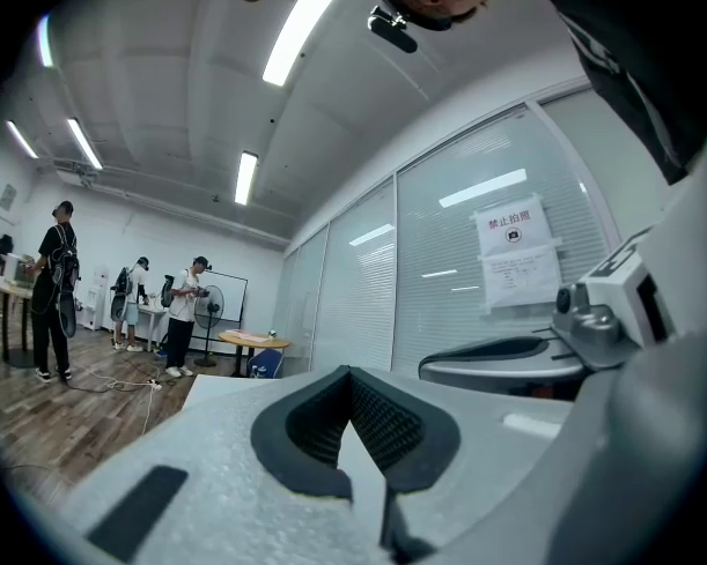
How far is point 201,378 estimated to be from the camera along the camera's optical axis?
0.66m

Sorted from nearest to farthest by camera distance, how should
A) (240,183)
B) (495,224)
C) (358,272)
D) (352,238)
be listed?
(495,224) → (358,272) → (352,238) → (240,183)

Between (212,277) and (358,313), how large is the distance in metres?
3.26

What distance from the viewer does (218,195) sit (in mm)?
2504

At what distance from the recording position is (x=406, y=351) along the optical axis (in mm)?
945

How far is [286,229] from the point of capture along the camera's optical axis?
4.03 metres

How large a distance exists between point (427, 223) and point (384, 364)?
927mm

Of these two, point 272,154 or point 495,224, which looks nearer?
point 495,224

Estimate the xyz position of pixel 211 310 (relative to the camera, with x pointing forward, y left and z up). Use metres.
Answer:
(2.572, 2.519, -0.494)

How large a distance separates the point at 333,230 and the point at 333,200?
0.57 meters

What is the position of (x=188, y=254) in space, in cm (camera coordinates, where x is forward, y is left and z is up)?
(282.8, 347.0, 58.9)

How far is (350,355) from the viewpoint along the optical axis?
132.0cm

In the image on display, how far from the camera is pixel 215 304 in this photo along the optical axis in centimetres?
266.4

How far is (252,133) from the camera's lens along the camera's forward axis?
208.0cm

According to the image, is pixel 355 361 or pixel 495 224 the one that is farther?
pixel 355 361

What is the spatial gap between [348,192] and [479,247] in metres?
1.72

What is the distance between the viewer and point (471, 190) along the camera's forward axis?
0.81 metres

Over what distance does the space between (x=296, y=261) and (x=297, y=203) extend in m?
1.63

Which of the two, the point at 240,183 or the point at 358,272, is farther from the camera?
the point at 240,183

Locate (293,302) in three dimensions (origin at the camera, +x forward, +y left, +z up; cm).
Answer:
(270.1, 96.1, -31.6)

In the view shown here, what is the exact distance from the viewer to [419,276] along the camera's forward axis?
998 millimetres

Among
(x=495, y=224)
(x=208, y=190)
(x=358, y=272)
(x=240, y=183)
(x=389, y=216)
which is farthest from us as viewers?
(x=208, y=190)

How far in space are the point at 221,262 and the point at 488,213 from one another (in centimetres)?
434.2
